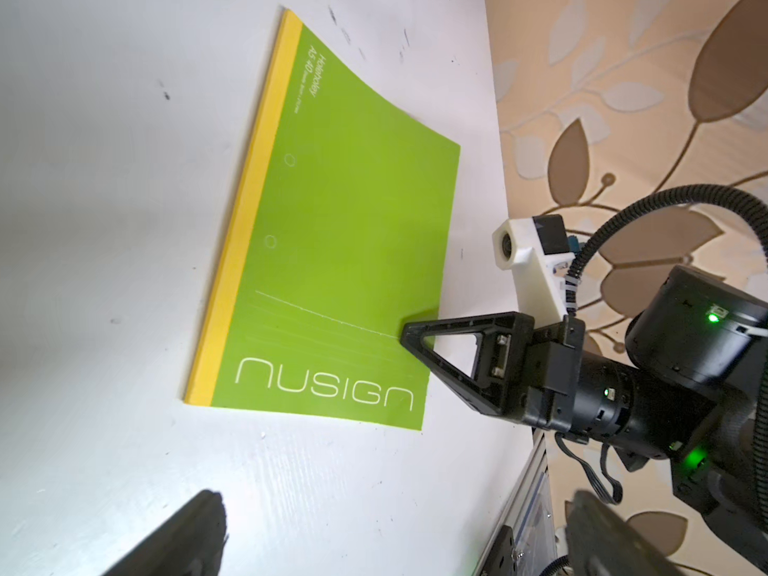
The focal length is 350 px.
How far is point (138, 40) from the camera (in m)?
0.146
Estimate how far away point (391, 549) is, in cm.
26.7
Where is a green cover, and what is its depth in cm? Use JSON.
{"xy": [343, 267], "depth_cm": 23.8}
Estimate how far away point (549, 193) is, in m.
0.540
